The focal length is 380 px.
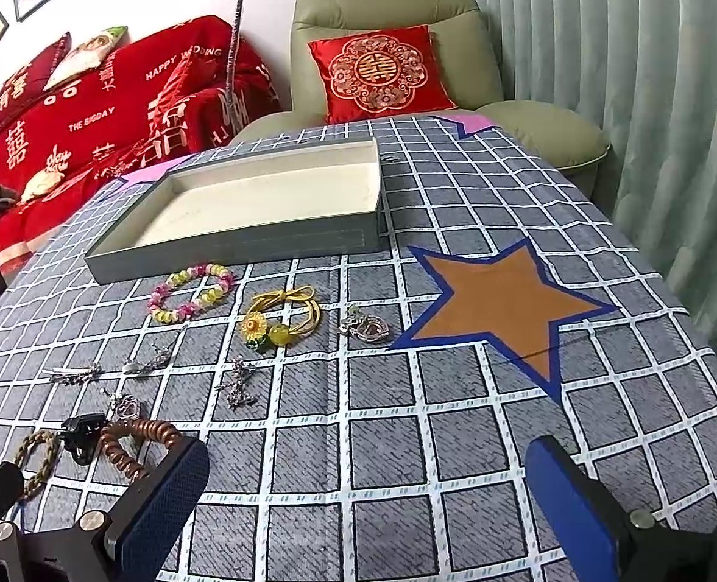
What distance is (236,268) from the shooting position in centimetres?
30.2

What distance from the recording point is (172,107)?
92.9 cm

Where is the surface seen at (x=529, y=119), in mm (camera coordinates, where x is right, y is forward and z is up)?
(429, 820, 452)

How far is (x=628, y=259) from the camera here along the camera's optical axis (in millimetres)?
260

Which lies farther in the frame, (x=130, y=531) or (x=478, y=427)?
(x=478, y=427)

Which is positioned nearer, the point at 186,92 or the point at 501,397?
the point at 501,397

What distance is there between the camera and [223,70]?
133.8cm

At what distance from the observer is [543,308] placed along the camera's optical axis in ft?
0.749

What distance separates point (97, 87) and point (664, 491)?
7.141 feet

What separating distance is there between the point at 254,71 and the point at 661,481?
5.934ft

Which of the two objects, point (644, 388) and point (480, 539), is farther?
point (644, 388)

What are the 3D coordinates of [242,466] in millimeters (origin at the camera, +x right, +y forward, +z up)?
(-58, 166, -86)

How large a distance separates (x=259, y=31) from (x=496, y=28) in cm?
106.7

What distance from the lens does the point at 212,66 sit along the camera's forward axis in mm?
1209

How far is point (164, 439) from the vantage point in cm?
16.8

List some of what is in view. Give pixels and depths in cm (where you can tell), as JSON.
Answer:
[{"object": "orange star", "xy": [498, 299], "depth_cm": 23.9}, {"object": "curtain", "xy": [680, 101]}]

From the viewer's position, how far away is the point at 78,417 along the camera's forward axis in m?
0.175
